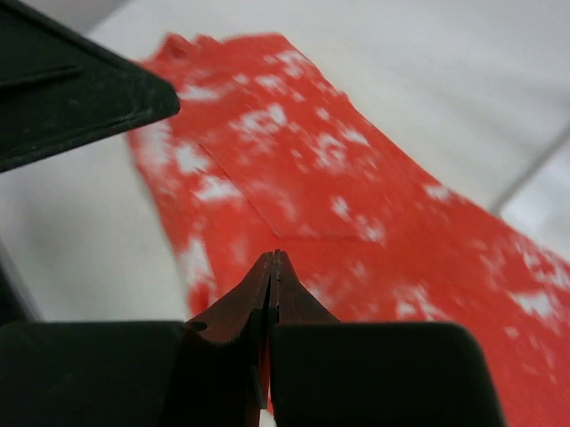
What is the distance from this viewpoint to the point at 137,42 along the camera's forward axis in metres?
0.47

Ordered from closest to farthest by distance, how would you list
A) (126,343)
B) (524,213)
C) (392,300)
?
1. (126,343)
2. (392,300)
3. (524,213)

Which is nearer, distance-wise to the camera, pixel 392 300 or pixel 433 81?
pixel 392 300

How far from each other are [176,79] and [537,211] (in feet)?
1.18

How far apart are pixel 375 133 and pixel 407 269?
0.14 meters

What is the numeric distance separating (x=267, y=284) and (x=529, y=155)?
0.32 metres

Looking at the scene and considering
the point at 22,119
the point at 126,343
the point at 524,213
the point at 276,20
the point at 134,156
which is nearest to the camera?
the point at 126,343

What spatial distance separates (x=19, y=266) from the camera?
0.36 metres

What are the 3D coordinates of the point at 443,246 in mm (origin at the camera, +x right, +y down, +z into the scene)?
(115, 23, 259)

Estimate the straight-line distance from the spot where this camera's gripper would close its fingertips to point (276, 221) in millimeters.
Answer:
137

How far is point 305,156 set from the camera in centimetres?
31.0

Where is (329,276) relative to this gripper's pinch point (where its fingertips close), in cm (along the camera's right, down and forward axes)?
(3.6, 2.5, 10.8)

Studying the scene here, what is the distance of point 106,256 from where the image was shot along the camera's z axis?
0.35m

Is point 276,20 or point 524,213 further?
point 276,20

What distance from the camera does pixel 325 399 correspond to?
0.097ft

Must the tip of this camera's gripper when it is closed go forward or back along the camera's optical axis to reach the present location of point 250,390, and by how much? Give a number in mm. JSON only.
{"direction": "back", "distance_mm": 89}

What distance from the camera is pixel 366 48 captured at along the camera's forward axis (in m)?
0.40

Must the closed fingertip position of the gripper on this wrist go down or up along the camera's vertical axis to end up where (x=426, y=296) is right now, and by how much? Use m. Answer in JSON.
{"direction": "down", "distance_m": 0.038}

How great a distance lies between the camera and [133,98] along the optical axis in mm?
132

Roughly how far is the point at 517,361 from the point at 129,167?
392 mm

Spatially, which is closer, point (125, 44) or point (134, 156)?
point (134, 156)

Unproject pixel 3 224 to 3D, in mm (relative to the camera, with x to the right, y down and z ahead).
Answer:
(-315, 10, 387)

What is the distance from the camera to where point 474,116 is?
1.121ft

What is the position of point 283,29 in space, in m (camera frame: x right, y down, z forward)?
(-0.004, -0.229, 0.430)

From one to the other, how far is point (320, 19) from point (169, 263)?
13.25 inches

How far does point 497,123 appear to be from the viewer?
1.098 feet
